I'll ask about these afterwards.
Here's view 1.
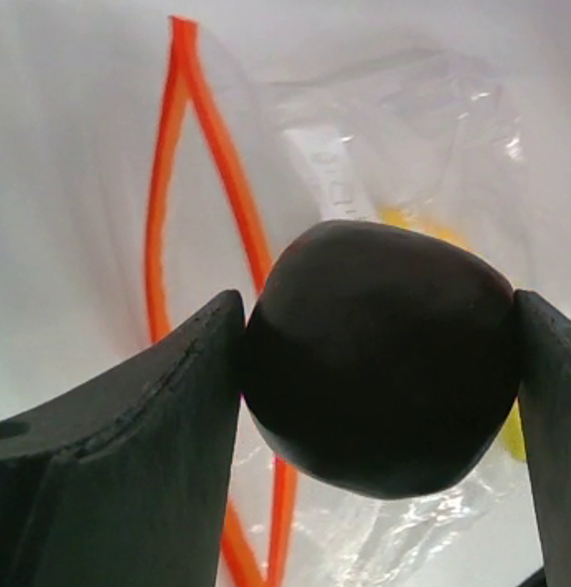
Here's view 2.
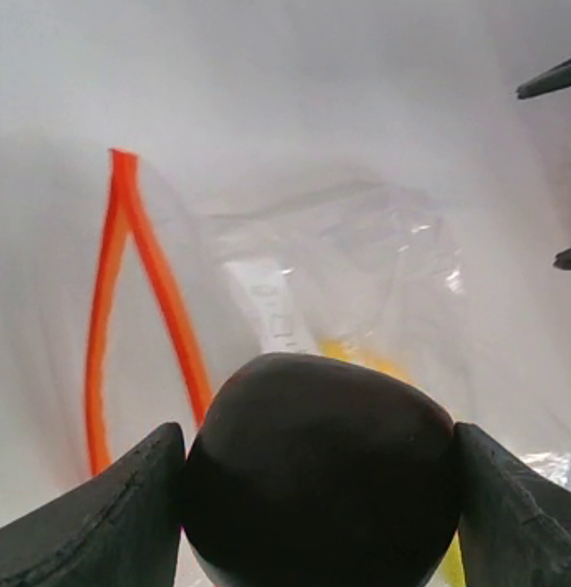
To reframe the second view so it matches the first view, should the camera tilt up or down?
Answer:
Down
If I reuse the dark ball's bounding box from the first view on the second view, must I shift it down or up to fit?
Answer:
Down
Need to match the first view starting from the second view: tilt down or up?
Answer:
Down
